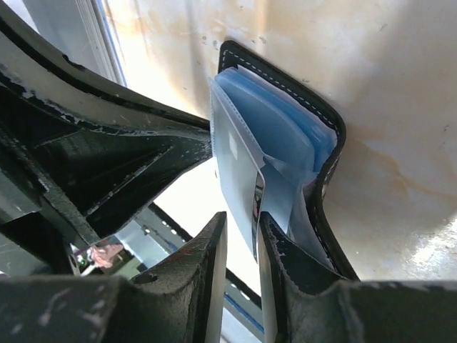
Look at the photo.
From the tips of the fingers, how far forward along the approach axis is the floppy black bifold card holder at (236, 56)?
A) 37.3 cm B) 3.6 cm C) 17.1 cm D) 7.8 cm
B
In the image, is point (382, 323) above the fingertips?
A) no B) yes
A
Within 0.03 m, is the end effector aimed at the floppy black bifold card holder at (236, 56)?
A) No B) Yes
A
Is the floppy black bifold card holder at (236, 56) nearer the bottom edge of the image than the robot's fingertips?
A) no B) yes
A
